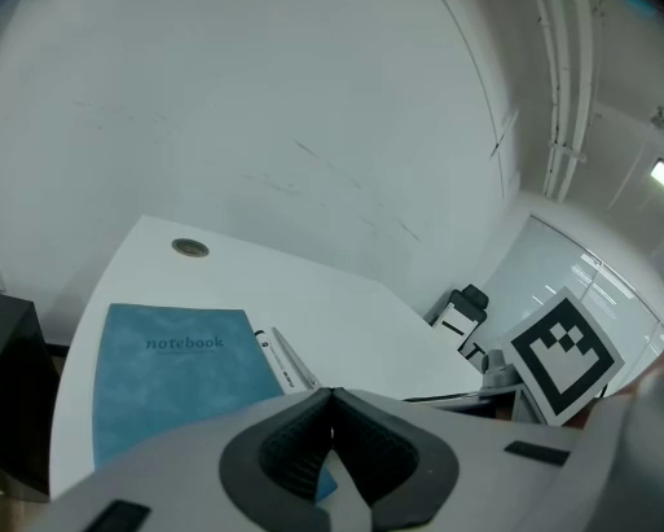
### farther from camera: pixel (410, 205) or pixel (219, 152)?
Pixel (410, 205)

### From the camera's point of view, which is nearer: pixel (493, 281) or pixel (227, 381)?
Pixel (227, 381)

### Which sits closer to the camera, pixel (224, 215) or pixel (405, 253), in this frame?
Pixel (224, 215)

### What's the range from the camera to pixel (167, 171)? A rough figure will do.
43 centimetres

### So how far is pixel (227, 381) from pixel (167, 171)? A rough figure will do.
60 centimetres

